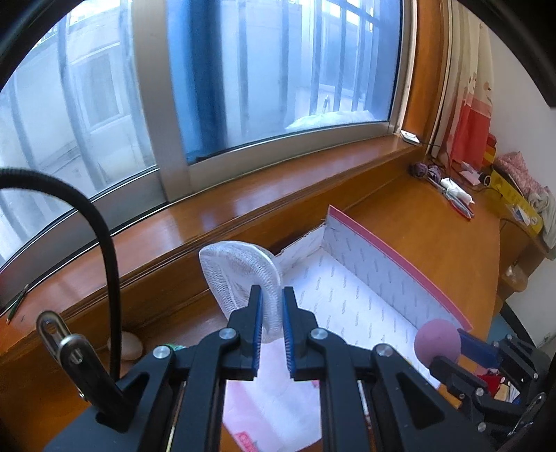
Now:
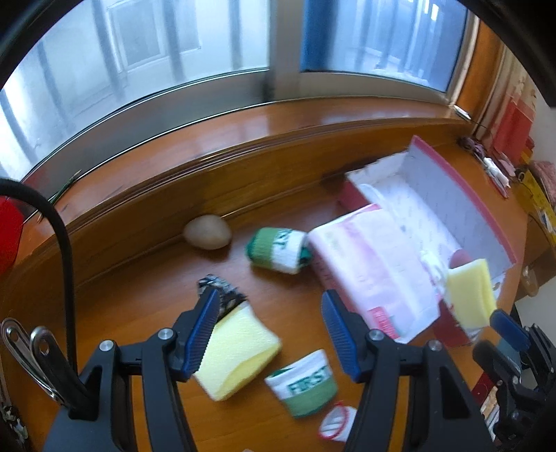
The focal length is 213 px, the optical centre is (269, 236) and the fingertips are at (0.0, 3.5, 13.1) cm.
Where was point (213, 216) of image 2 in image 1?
[126, 333]
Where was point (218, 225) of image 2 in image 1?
[128, 342]
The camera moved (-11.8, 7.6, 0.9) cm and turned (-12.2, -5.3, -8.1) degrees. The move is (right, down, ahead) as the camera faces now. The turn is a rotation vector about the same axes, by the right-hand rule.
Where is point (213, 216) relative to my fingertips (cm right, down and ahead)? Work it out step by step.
Match in image 1: (126, 333)
Lens distortion: too large to triangulate
Depth by eye ≈ 23.9 cm
Right of the camera ≈ -6.5 cm
Down from the camera ≈ -2.3 cm
From the fingertips = (right, down, depth) - fingertips = (-6.5, -2.3, 23.9) - (0.0, 3.5, 13.1) = (-6.5, -5.8, 10.8) cm
Would closing now pinch that exact spot? no
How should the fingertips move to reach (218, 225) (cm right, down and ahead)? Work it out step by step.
Match in image 1: (128, 342)
Lens distortion: too large to triangulate
Depth by eye ≈ 23.7 cm
Right of the camera = (x - centre x) * depth / focal length = (218 - 269) * 23.7 / 213 = -5.7 cm
Down from the camera = (y - centre y) * depth / focal length = (225 - 236) * 23.7 / 213 = -1.2 cm
From the fingertips = (right, down, depth) - fingertips = (-5.7, -1.2, 23.7) - (0.0, 3.5, 13.1) = (-5.7, -4.7, 10.6) cm
Would closing now pinch that exact spot? no
